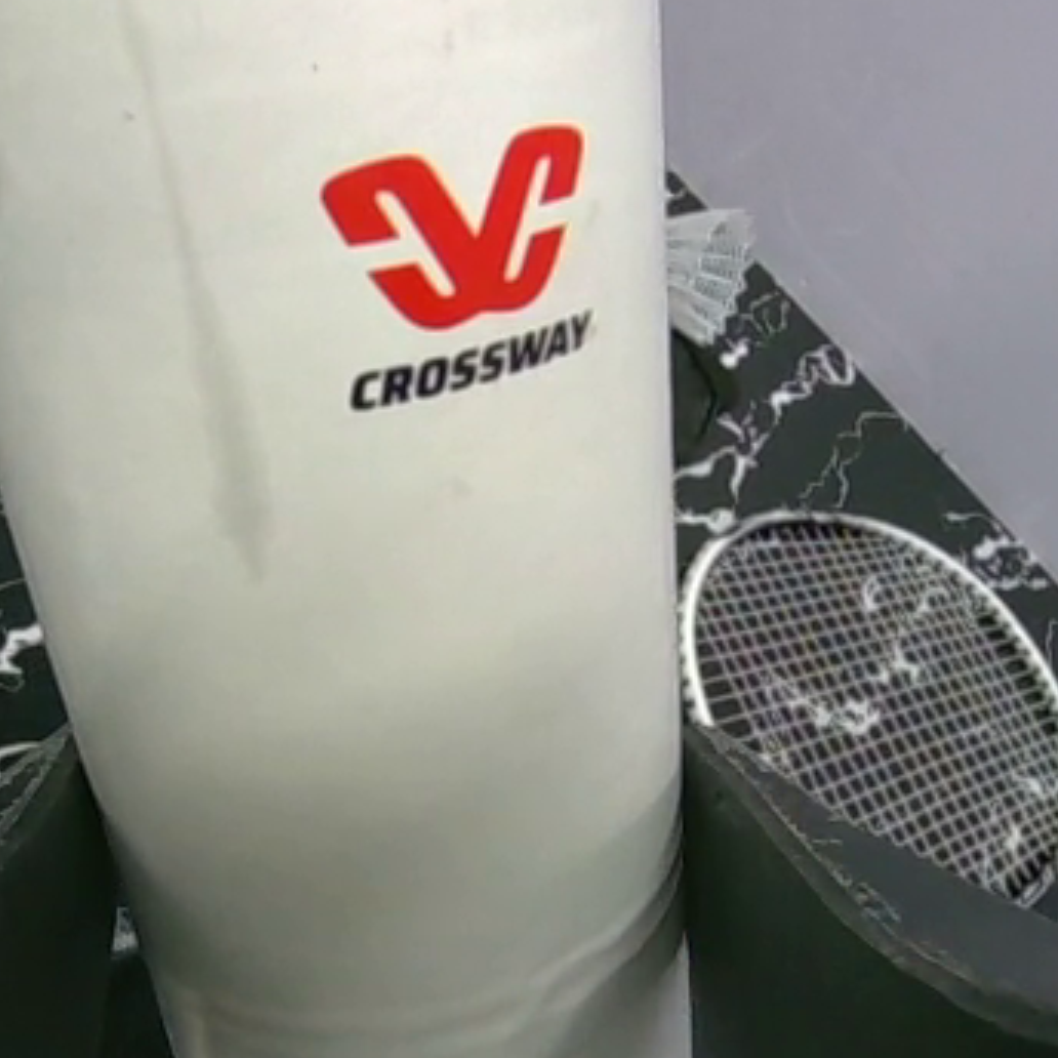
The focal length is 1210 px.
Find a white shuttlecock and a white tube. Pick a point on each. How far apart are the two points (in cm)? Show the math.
White shuttlecock: pixel (708, 244), depth: about 56.2 cm
White tube: pixel (333, 469), depth: about 8.8 cm
Difference across the image: about 21.1 cm
Depth difference = 56.2 - 8.8 = 47.4 cm
Total distance = sqrt(difference across the image^2 + depth difference^2) = sqrt(21.1^2 + 47.4^2) = 51.9 cm
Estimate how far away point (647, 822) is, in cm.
12.0
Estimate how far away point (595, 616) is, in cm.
10.4
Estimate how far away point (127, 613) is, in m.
0.10
